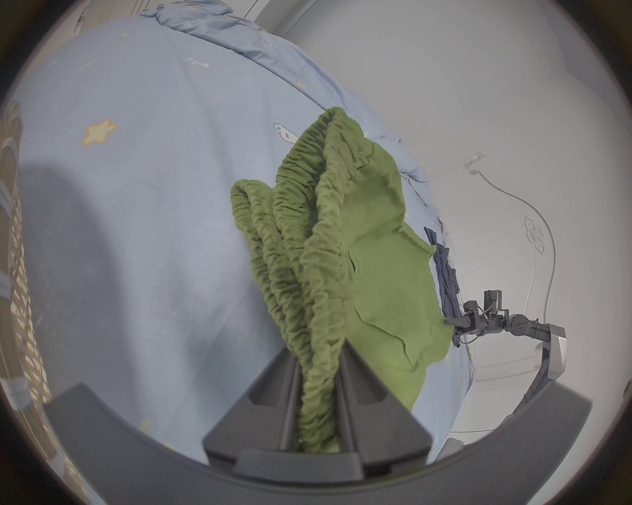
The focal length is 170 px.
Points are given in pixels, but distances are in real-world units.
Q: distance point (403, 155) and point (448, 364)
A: About 79.0 cm, straight-line.
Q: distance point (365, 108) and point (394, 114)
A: About 98.6 cm, straight-line.
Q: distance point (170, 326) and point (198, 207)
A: About 8.3 cm, straight-line.
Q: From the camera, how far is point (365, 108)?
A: I'd estimate 52.3 cm.
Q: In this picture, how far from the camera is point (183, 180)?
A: Roughly 10.4 cm from the viewpoint.
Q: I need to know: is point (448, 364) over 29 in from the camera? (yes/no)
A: no
